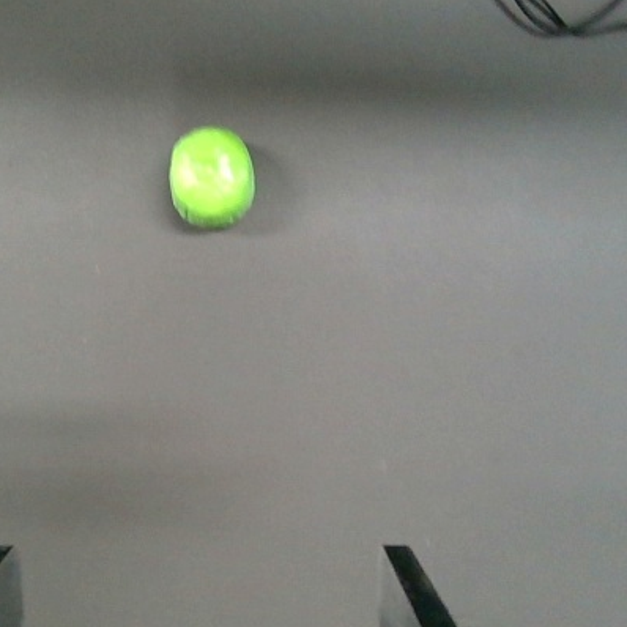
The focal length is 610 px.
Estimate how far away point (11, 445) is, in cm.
55.1
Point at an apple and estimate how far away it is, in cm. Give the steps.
Position in the image: (211, 177)
Edges: (212, 126), (212, 229)
Span in the image = 229 - 126 = 103 px
Real span ≈ 7.7 cm
Depth = focal length * real span / span in the image = 610 * 7.7 / 103 = 45.6 cm
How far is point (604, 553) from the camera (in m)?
0.552
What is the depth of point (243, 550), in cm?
55.9
